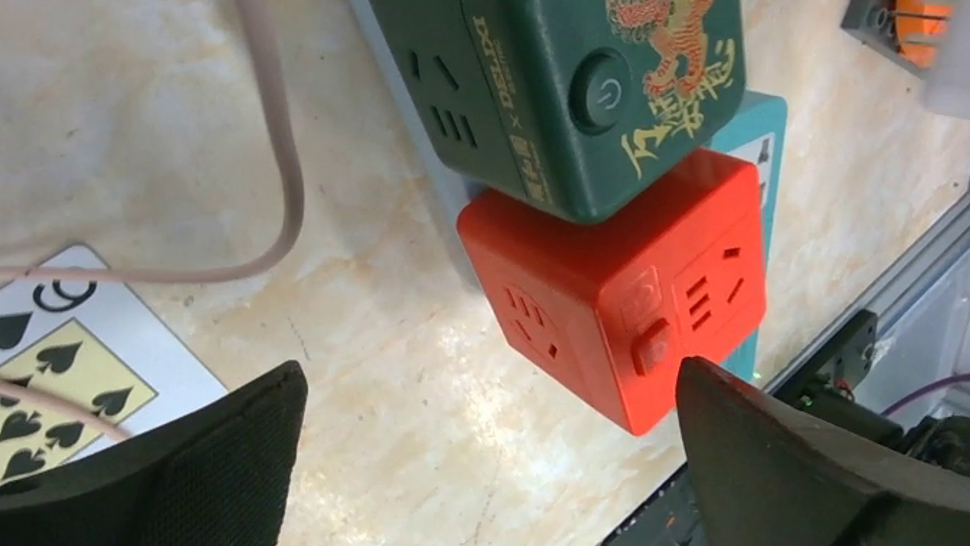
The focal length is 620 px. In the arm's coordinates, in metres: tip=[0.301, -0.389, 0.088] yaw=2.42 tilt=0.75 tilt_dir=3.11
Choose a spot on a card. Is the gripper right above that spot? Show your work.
Card: at (68, 338)
Where the gripper would land: (365, 279)
Error right in the picture ≈ -0.082 m
Error up in the picture ≈ 0.004 m
Picture right, in the arm's axes = (cos(yaw), sin(yaw)) = (cos(2.42), sin(2.42)) = (-0.751, 0.661)
Picture up, in the arm's axes = (-sin(yaw), cos(yaw)) = (-0.661, -0.751)
Move = error right × picture right + error up × picture up = -0.082 × (-0.751, 0.661) + 0.004 × (-0.661, -0.751) = (0.059, -0.057) m
New position = tip + move = (0.301, -0.389) + (0.059, -0.057) = (0.360, -0.446) m
Length of the move = √(0.059² + (-0.057)²) = 0.082 m
Lined up (within 0.02 m)? 0.082 ≥ 0.02, so no
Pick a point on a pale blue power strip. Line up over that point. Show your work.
Pale blue power strip: at (748, 138)
Where the gripper would land: (365, 279)
Error right in the picture ≈ 0.151 m
Error up in the picture ≈ 0.036 m
Picture right, in the arm's axes = (cos(yaw), sin(yaw)) = (cos(2.42), sin(2.42)) = (-0.751, 0.661)
Picture up, in the arm's axes = (-sin(yaw), cos(yaw)) = (-0.661, -0.751)
Move = error right × picture right + error up × picture up = 0.151 × (-0.751, 0.661) + 0.036 × (-0.661, -0.751) = (-0.137, 0.073) m
New position = tip + move = (0.301, -0.389) + (-0.137, 0.073) = (0.164, -0.316) m
Length of the move = √((-0.137)² + 0.073²) = 0.155 m
Lined up already (within 0.02 m)? 0.155 ≥ 0.02, so no
